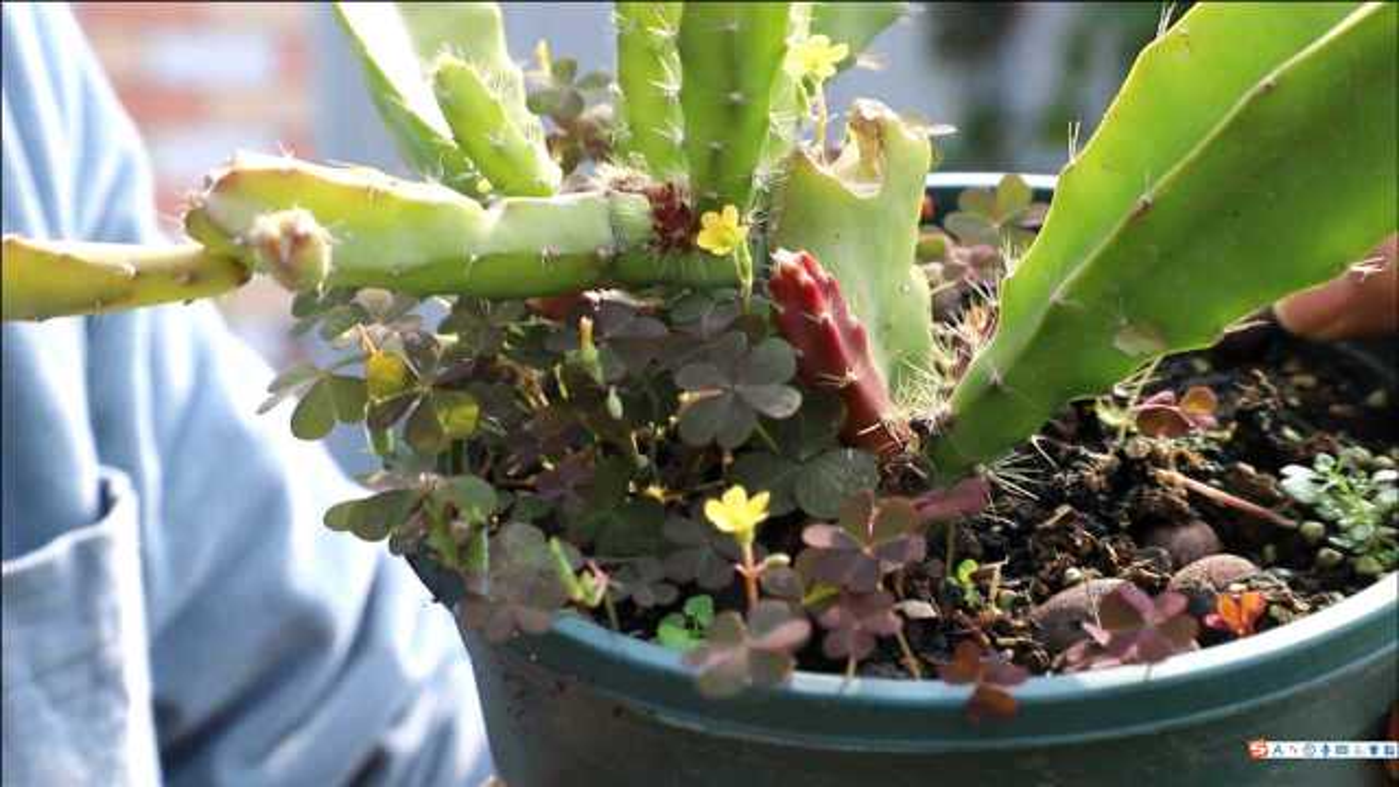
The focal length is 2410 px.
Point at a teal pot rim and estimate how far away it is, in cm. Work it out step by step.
Position in the image: (943, 705)
Edges: (471, 645), (1395, 652)
Size in the image = sqrt((1395 - 471)^2 + (652 - 645)^2) = 924 px
Physical size: about 19.3 cm
Distance from the camera = focal length * physical size / size in the image = 2410 * 19.3 / 924 = 50.3 cm
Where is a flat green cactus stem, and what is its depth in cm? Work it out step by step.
Position in the image: (440, 235)
Edges: (195, 208), (729, 265)
Size in the image = sqrt((729 - 195)^2 + (265 - 208)^2) = 537 px
Physical size: about 11.9 cm
Distance from the camera = focal length * physical size / size in the image = 2410 * 11.9 / 537 = 53.4 cm
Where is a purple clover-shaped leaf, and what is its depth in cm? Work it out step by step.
Position in the image: (1135, 630)
Edges: (1065, 652), (1190, 615)
Size in the image = sqrt((1190 - 1065)^2 + (652 - 615)^2) = 130 px
Physical size: about 2.8 cm
Distance from the camera = focal length * physical size / size in the image = 2410 * 2.8 / 130 = 51.9 cm
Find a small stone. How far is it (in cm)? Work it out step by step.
Position in the image: (1070, 613)
Edges: (1041, 637), (1122, 580)
Size in the image = sqrt((1122 - 1041)^2 + (637 - 580)^2) = 99 px
Physical size: about 2.2 cm
Distance from the camera = focal length * physical size / size in the image = 2410 * 2.2 / 99 = 53.6 cm
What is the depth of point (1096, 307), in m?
0.531
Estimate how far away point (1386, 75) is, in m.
0.482
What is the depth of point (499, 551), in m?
0.529
